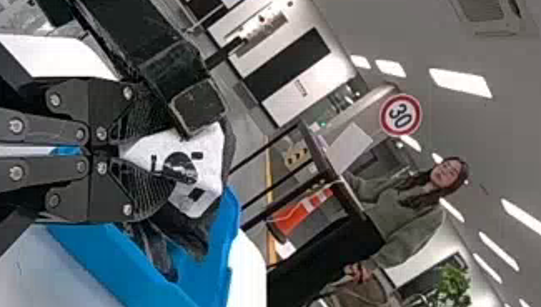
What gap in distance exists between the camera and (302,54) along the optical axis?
711.4cm

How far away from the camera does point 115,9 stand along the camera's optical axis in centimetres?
18.5

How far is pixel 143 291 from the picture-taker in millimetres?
357

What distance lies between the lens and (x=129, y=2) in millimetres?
189

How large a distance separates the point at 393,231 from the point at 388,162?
19.143ft

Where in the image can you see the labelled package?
(205, 169)

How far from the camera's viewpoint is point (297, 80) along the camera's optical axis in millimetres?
7130

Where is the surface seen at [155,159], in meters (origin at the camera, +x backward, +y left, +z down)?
(-0.176, 0.055, 0.003)

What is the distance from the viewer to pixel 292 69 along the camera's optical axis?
7.102 metres

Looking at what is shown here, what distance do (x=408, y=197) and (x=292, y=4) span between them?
19.010ft

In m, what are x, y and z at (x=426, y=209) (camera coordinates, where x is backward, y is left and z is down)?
(-2.144, -0.945, 0.337)

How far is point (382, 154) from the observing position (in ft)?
25.135

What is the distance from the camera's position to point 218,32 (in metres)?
6.894

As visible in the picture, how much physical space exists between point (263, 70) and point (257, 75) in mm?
163
